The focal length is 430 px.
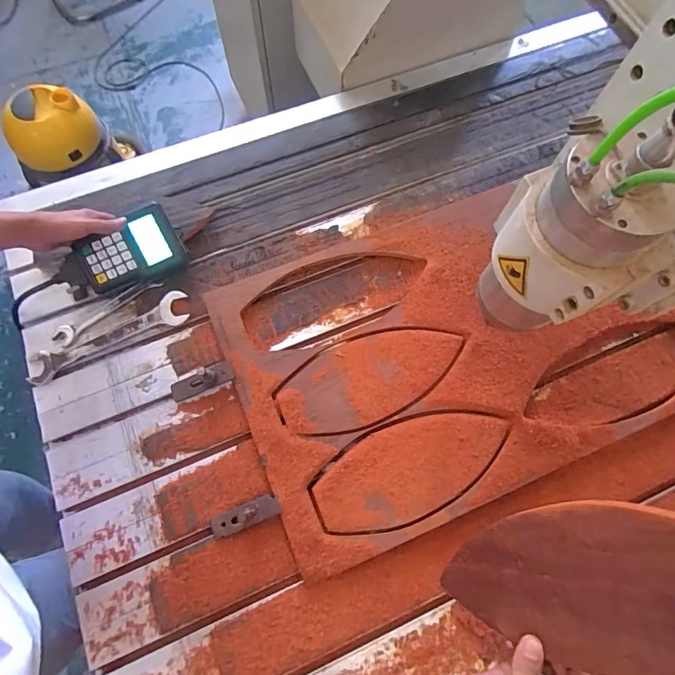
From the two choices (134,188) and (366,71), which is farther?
(366,71)

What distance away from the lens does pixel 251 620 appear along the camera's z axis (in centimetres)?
55.3

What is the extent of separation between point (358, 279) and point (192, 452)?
36.9cm

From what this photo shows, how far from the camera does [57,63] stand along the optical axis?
72.62 inches

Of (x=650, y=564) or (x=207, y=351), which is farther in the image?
(x=207, y=351)

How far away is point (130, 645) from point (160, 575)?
8.3 centimetres

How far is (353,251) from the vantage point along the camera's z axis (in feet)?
2.348

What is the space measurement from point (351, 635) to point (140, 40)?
7.809 feet

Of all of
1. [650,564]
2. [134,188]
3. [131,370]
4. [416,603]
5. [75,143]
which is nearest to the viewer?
[650,564]

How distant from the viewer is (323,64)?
3.296 feet

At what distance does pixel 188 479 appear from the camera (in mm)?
608

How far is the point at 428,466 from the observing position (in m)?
0.603

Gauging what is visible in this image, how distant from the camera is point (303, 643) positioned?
21.40 inches

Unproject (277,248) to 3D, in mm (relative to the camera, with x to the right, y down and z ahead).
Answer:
(-102, -152, 728)

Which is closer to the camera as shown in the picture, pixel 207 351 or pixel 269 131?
pixel 207 351

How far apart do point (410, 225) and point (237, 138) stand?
0.382 m

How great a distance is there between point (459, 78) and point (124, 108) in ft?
5.037

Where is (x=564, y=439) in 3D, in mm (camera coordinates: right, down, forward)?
(323, 145, 610)

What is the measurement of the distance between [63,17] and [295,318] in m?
2.261

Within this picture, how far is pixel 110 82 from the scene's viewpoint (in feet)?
5.977

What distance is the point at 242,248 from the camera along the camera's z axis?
73.4cm

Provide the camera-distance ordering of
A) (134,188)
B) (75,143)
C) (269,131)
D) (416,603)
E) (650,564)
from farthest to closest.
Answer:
(75,143) → (269,131) → (134,188) → (416,603) → (650,564)

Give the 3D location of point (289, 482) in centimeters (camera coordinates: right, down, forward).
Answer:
(-6.6, 20.0, 59.3)
